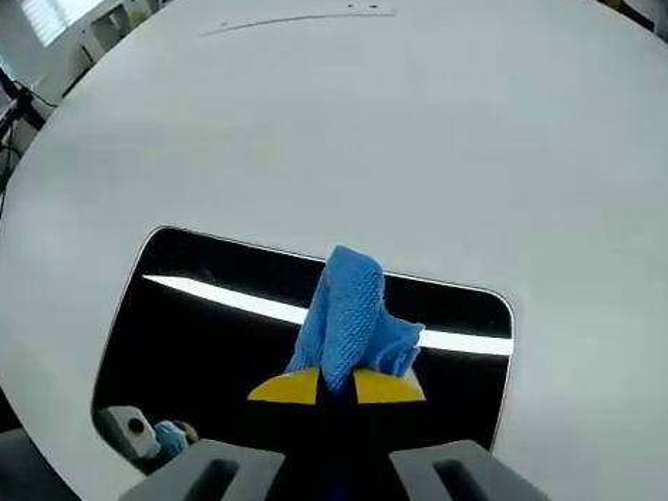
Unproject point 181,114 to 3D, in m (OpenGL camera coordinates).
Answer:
(-0.153, 0.137, -0.250)

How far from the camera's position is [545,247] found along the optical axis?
0.144 m

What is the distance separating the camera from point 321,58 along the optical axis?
0.255m

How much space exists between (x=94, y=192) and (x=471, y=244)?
327mm

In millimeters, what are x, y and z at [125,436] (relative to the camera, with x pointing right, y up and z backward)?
(-123, -116, -122)

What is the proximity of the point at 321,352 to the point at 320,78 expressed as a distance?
23.1 cm

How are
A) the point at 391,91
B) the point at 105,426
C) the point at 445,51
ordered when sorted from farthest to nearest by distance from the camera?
the point at 445,51 → the point at 391,91 → the point at 105,426

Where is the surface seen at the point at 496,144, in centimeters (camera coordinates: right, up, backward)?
(11.7, 7.4, -18.1)

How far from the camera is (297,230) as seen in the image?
6.72 inches

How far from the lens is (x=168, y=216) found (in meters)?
0.192

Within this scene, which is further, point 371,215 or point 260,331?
point 371,215

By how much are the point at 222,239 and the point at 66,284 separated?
0.172 meters

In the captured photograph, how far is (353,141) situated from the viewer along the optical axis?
19.7 centimetres

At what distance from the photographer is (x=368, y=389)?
3.56 inches

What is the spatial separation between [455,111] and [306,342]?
195 millimetres

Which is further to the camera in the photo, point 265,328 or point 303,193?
point 303,193

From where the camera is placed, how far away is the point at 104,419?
0.127 meters

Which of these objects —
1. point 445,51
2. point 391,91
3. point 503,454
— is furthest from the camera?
point 445,51

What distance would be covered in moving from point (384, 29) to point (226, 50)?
0.201 meters

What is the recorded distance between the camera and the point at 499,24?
0.269 meters

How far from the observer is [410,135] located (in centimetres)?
19.2

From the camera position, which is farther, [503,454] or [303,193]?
[303,193]

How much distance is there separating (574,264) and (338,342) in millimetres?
148
